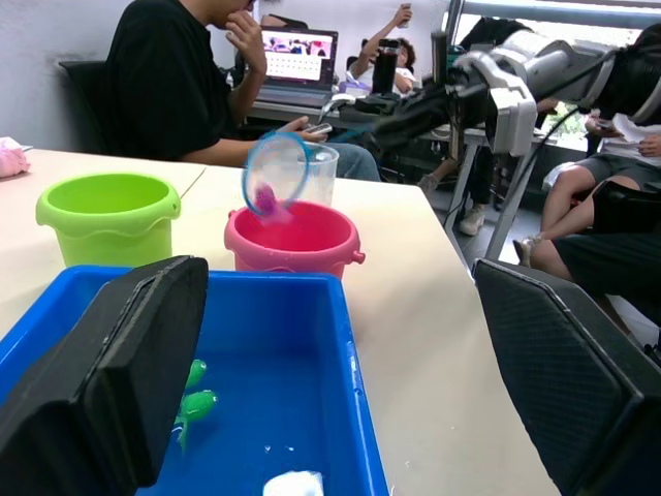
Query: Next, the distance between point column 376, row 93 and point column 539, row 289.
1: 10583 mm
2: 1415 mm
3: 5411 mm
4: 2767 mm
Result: 2: 1415 mm
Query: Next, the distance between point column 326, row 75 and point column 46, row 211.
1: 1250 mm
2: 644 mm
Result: 1: 1250 mm
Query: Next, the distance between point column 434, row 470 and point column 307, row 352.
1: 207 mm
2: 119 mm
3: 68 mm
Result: 2: 119 mm
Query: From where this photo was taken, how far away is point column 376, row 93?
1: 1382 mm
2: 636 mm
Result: 1: 1382 mm
